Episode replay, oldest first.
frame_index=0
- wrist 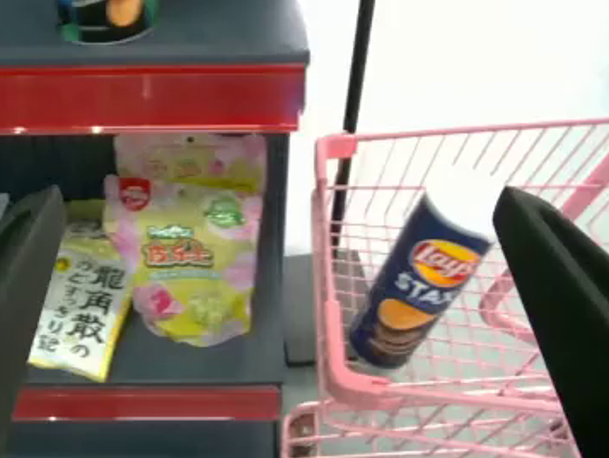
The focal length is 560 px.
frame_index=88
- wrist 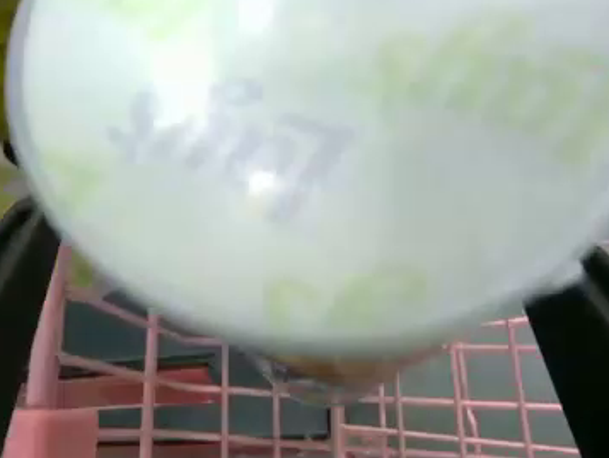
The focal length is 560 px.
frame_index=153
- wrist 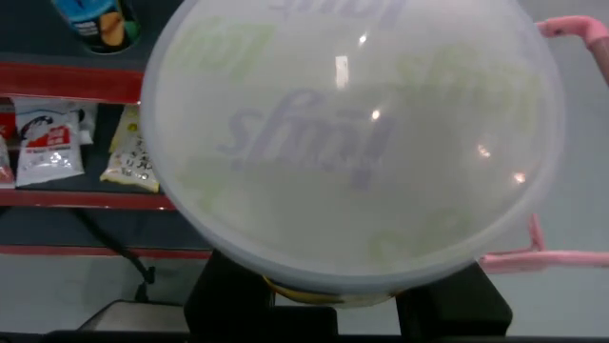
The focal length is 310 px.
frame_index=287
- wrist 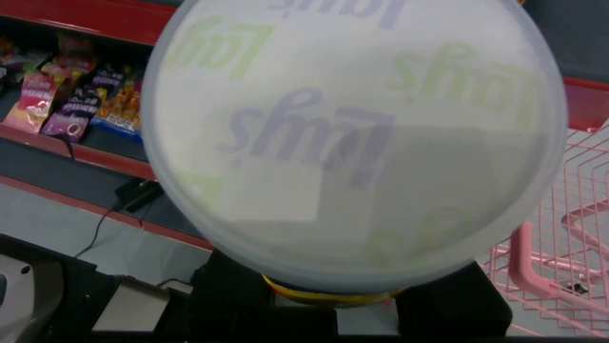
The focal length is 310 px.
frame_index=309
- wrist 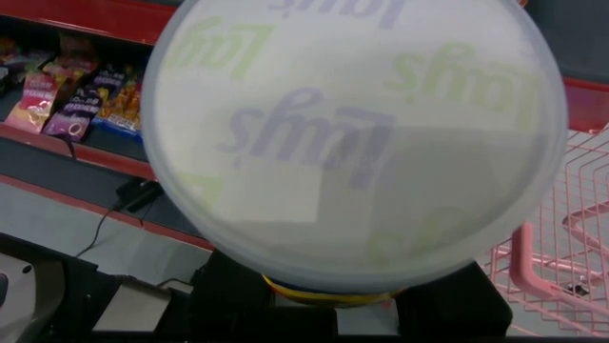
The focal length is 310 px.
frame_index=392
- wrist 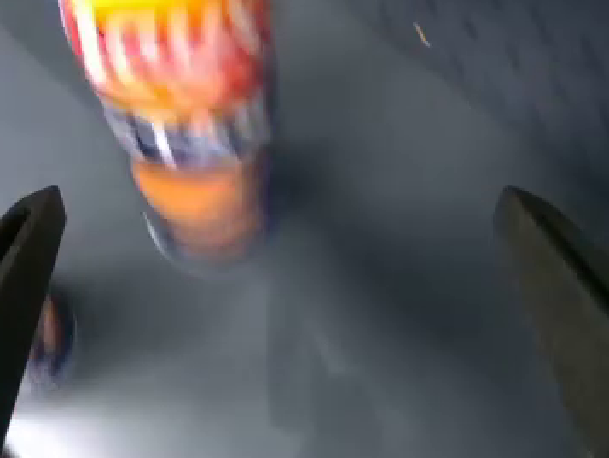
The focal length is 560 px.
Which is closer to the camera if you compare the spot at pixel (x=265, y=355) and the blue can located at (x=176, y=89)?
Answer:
The blue can located at (x=176, y=89)
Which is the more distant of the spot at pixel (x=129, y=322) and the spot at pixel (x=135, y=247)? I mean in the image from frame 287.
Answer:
The spot at pixel (x=135, y=247)
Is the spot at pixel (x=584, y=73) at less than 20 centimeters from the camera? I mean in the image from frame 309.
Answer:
No
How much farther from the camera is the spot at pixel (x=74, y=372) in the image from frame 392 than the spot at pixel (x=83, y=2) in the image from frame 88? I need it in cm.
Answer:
18.2 centimeters
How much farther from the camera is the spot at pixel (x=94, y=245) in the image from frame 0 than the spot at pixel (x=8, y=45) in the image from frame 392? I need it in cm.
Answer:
40.6 centimeters
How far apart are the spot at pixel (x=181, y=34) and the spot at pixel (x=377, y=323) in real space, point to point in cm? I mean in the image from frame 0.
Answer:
31.3 centimeters
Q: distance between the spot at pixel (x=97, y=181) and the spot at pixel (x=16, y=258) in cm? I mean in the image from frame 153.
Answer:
70.2 centimeters
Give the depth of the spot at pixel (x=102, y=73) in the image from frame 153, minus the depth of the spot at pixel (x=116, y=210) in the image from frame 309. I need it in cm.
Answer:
-79.0 centimeters
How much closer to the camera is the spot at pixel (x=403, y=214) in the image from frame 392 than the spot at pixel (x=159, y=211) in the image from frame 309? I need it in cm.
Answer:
81.3 centimeters
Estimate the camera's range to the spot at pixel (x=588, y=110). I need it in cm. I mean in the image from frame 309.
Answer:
25.6 centimeters
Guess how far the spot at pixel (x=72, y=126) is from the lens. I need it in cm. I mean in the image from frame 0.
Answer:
33.4 centimeters
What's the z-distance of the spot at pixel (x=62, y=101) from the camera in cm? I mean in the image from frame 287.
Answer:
80.8 centimeters
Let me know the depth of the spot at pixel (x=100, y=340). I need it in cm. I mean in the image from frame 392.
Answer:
25.3 centimeters
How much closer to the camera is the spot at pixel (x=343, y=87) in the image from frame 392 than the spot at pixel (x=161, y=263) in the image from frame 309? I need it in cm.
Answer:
79.7 centimeters
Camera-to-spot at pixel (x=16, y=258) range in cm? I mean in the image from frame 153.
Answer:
108.9 centimeters
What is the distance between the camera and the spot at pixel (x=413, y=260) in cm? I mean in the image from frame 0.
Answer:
46.1 centimeters
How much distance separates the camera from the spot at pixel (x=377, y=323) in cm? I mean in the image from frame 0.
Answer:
52.5 centimeters
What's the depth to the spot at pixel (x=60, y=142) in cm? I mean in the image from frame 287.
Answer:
75.6 centimeters
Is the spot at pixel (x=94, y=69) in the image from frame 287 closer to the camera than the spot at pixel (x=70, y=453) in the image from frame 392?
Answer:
No
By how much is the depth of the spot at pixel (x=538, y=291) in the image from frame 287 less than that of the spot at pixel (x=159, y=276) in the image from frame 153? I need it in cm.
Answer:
76.6 centimeters
